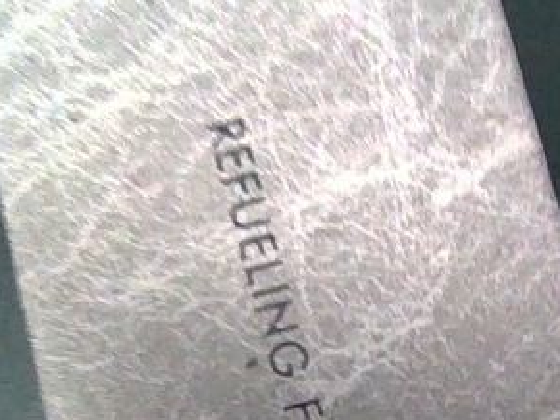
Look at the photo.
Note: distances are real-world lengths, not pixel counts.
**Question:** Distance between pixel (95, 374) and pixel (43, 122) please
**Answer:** 1.2 inches

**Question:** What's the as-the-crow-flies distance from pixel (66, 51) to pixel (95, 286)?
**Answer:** 1.1 inches

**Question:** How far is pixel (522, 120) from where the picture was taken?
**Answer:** 3.4 inches

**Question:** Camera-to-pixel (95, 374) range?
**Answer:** 3.5 inches

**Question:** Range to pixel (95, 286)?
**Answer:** 3.6 inches

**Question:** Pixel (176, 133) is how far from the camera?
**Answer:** 3.6 inches

